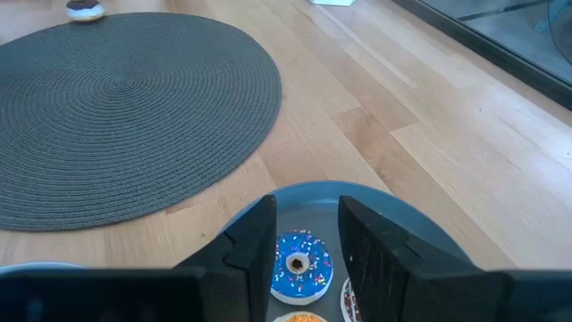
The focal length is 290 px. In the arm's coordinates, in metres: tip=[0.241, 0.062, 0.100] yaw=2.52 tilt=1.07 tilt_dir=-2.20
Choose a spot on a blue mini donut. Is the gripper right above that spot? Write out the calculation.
Blue mini donut: at (300, 265)
Going straight down, the gripper lands at: (300, 292)
Offset right in the picture ≈ 0.001 m
Offset up in the picture ≈ 0.018 m
Picture right, in the arm's axes = (cos(yaw), sin(yaw)) = (cos(2.52), sin(2.52)) = (-0.813, 0.582)
Picture up, in the arm's axes = (-sin(yaw), cos(yaw)) = (-0.582, -0.813)
Move = offset right × picture right + offset up × picture up = 0.001 × (-0.813, 0.582) + 0.018 × (-0.582, -0.813) = (-0.011, -0.014) m
New position = tip + move = (0.241, 0.062) + (-0.011, -0.014) = (0.230, 0.048) m
Distance to move = √((-0.011)² + (-0.014)²) = 0.018 m
Lined up (within 0.02 m)? 0.018 < 0.02, so yes
